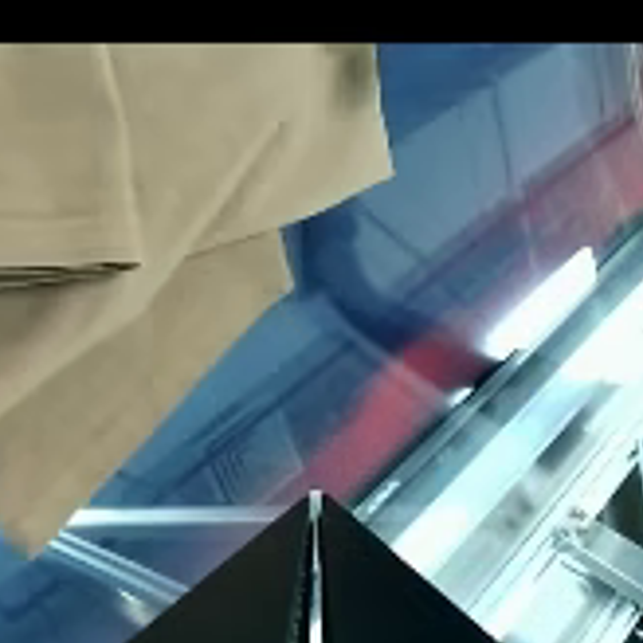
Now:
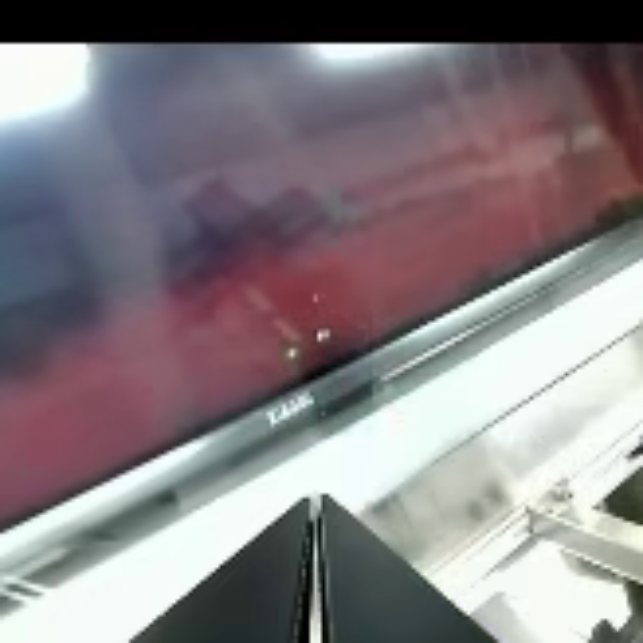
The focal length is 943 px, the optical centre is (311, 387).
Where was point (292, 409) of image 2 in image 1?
[385, 503]
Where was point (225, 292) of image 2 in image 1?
[340, 437]
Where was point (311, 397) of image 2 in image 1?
[398, 489]
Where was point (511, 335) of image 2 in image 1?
[541, 388]
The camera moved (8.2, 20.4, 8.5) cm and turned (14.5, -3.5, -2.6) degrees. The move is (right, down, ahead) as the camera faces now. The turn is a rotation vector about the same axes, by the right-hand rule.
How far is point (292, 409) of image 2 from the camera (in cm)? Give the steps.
Same point in image 1: (385, 503)
Lens distortion: small
Corrected for the turn = (385, 503) rotated by (-14.5, 3.5, 2.6) degrees = (439, 765)
Parallax in y = 765 - 409 = 356 px
Pixels from centre = 765 - 387 = 378 px
Depth = (focal length * move down - pixels from centre * move ahead) / parallax = (943 * 20.4 - 378 * 8.5) / 356 = (19237.2 - 3213) / 356 = 16024.2 / 356 = 45.0 cm
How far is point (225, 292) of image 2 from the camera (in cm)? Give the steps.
Same point in image 1: (340, 437)
Lens distortion: small
Corrected for the turn = (340, 437) rotated by (-14.5, 3.5, 2.6) degrees = (393, 688)
Parallax in y = 688 - 292 = 396 px
Pixels from centre = 688 - 387 = 301 px
Depth = (focal length * move down - pixels from centre * move ahead) / parallax = (943 * 20.4 - 301 * 8.5) / 396 = (19237.2 - 2558.5) / 396 = 16678.7 / 396 = 42.1 cm
